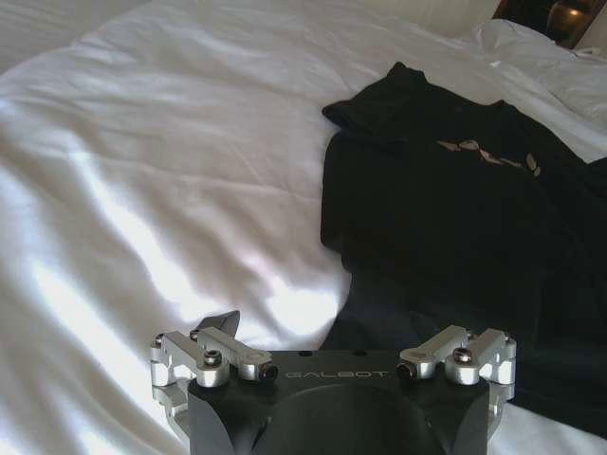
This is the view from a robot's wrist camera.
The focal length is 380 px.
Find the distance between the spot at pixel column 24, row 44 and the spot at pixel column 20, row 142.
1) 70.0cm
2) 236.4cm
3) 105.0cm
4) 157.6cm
1
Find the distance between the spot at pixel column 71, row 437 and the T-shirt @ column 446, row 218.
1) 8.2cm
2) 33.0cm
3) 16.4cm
2
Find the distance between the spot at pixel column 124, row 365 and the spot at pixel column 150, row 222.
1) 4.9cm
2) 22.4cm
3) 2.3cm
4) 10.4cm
4
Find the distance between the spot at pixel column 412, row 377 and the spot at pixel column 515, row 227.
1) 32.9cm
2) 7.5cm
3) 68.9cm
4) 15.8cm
1
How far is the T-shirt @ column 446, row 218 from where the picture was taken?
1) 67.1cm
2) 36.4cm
2
